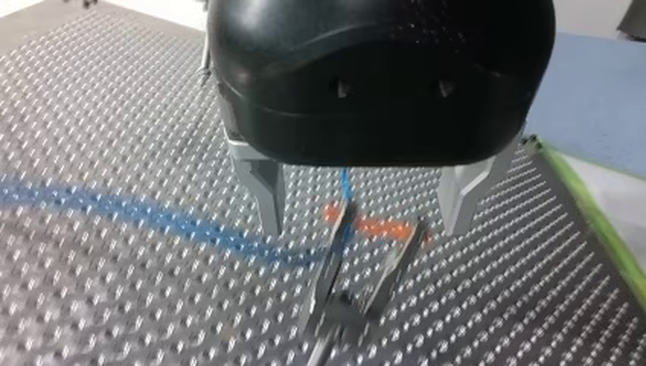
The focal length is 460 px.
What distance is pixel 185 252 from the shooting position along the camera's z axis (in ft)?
1.17

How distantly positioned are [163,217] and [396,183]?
0.913ft

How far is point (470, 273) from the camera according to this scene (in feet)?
1.47

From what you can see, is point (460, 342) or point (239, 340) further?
point (460, 342)

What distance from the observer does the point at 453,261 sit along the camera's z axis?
17.92 inches

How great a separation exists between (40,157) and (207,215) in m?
0.15

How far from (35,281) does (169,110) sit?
27.4 centimetres

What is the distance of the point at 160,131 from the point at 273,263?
206mm

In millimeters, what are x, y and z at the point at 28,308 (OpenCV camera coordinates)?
(-181, 70, 280)

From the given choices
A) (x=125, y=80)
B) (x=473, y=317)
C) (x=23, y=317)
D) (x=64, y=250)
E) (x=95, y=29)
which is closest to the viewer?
(x=23, y=317)

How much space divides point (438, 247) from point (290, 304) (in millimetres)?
187

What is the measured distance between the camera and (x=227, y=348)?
0.986 ft

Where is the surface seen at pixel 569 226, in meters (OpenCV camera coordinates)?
(0.312, 0.042, 0.600)

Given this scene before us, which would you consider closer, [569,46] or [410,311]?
[410,311]

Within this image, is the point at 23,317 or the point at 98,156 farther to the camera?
the point at 98,156

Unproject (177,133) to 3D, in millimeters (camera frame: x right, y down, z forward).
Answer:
(-158, -64, 491)

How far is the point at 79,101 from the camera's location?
1.582ft

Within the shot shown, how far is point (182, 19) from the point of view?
79.1 centimetres

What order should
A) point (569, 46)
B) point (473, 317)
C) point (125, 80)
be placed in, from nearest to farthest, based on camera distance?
point (473, 317)
point (125, 80)
point (569, 46)

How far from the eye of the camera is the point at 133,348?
11.06 inches

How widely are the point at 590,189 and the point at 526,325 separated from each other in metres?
0.42

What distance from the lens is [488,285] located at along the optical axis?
1.445 feet

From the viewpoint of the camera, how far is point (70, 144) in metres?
0.42
